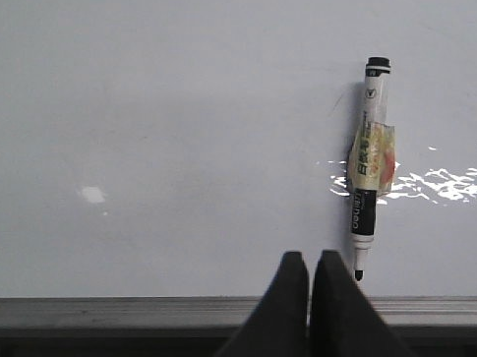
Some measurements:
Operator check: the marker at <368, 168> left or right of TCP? Right
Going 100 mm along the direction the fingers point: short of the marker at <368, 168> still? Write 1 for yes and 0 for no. 1
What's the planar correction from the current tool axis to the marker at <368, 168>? Right by 37 mm and down by 40 mm
